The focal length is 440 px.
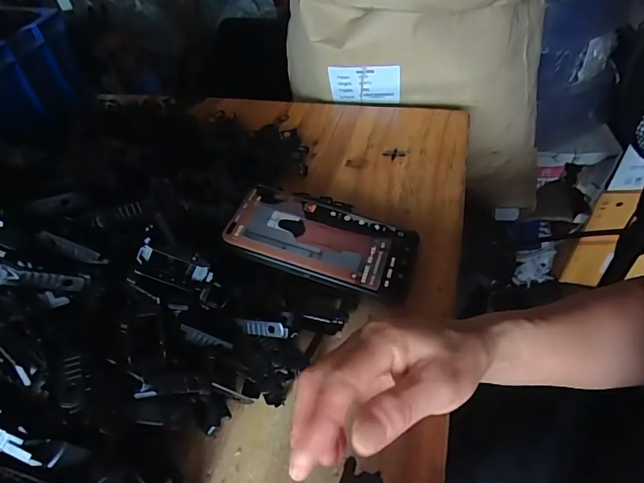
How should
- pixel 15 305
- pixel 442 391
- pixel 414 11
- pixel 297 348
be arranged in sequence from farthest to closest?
pixel 414 11, pixel 297 348, pixel 15 305, pixel 442 391

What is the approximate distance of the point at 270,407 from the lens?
0.314m

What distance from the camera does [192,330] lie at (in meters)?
0.305

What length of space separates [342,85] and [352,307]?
34.6 cm

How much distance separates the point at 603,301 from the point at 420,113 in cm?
31.4

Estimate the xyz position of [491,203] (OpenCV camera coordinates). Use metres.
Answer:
(0.276, -0.061, 0.716)

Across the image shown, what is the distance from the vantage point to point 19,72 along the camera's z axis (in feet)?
1.686

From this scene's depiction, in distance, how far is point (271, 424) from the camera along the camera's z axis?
12.05 inches

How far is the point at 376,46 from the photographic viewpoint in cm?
53.7

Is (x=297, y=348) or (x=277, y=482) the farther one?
(x=297, y=348)

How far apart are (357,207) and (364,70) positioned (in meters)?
0.232

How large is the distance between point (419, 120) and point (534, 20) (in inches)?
8.38

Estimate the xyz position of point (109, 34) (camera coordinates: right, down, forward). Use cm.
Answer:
(-49.9, -48.5, 104.0)

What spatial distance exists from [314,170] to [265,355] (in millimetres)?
236

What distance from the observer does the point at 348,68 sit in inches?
22.24

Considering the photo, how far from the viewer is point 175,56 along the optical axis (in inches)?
46.33

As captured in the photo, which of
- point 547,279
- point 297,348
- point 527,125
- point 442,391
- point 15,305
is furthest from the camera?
point 547,279

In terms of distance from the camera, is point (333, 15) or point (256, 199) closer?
point (256, 199)

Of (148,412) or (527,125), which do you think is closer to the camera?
(148,412)

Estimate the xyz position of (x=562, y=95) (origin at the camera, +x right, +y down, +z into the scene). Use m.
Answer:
(0.446, -0.270, 0.817)

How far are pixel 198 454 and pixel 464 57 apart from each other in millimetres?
522

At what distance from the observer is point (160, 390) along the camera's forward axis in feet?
0.897

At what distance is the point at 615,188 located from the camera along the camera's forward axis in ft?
3.283
